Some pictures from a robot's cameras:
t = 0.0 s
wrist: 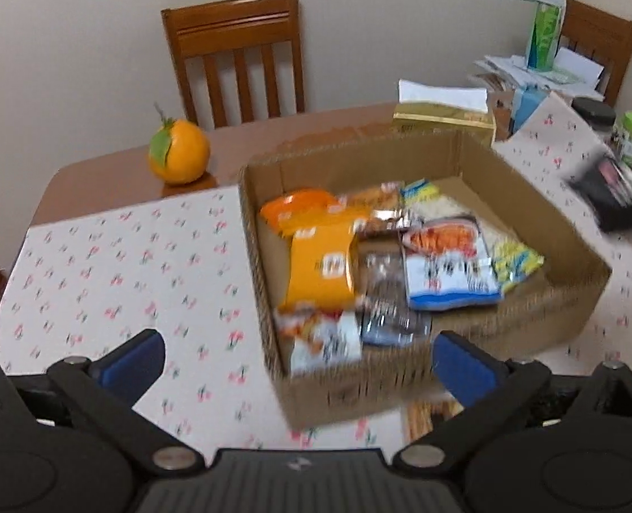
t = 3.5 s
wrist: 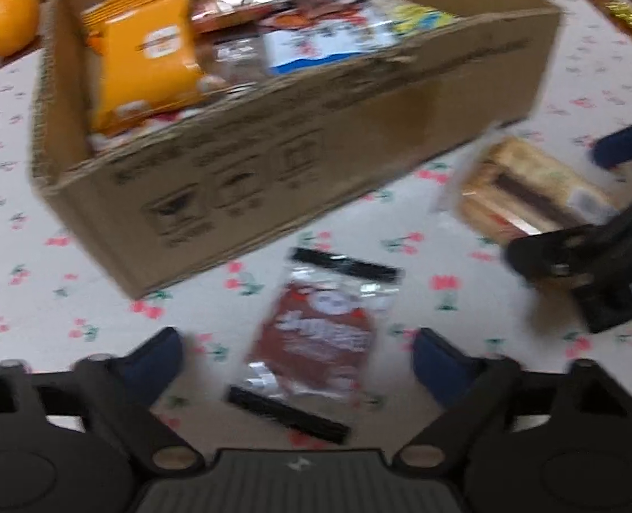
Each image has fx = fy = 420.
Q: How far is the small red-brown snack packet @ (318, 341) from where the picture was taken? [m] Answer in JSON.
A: {"estimate_m": 0.162}
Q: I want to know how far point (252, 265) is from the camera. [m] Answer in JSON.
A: {"estimate_m": 0.183}
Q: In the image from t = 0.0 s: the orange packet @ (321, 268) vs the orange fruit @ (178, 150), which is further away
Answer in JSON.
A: {"estimate": "orange fruit"}
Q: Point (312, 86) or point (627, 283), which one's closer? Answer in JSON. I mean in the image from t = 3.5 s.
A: {"estimate": "point (627, 283)"}
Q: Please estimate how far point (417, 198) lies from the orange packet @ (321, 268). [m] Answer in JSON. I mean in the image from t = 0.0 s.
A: {"estimate_m": 0.169}
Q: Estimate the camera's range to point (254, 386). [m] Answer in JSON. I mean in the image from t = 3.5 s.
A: {"estimate_m": 0.154}
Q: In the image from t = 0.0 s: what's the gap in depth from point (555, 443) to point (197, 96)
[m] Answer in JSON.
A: {"estimate_m": 1.083}
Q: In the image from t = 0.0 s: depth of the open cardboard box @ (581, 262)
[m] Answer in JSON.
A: {"estimate_m": 0.289}
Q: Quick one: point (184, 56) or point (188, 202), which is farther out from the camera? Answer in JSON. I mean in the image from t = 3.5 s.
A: {"estimate": "point (184, 56)"}
